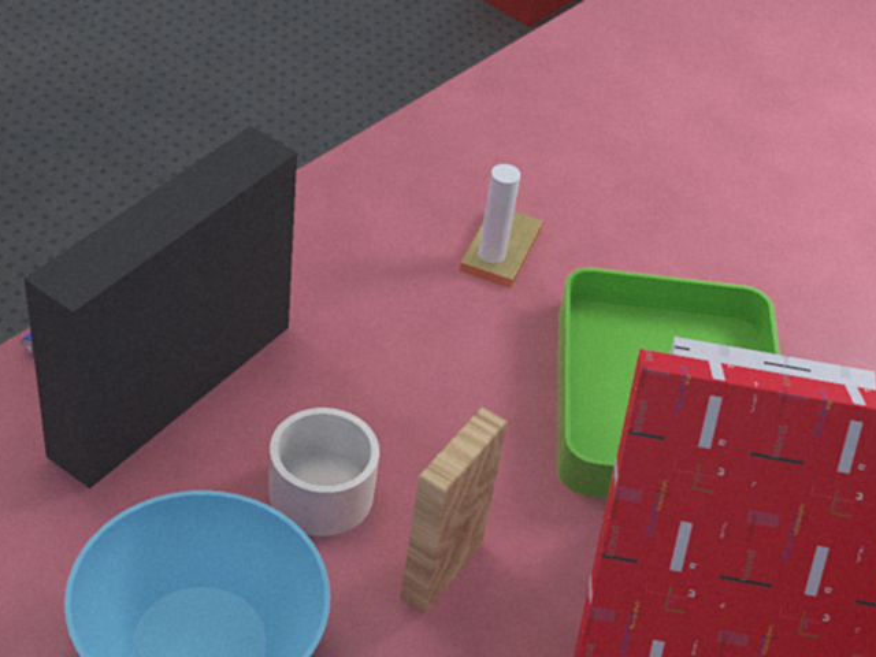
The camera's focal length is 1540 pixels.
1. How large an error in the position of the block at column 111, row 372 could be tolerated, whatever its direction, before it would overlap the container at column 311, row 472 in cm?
6.6 cm
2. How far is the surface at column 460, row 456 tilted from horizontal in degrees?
0°
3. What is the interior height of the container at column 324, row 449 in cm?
3.3 cm
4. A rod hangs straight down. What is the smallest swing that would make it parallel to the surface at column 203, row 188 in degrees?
90°
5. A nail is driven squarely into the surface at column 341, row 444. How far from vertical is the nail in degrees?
89°
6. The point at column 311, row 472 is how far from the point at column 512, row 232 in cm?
23.6 cm
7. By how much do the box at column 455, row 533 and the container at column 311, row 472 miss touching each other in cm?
4.4 cm
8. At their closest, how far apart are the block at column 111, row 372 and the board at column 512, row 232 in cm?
11.9 cm
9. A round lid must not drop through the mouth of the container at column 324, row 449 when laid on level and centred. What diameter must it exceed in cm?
4.9 cm
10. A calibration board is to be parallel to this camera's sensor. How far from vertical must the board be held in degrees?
45°
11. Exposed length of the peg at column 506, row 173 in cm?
6.6 cm
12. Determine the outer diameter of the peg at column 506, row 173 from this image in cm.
1.7 cm
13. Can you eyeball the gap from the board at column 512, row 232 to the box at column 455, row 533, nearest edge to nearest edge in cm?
19.3 cm
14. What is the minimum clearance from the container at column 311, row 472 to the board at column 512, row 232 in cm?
17.1 cm
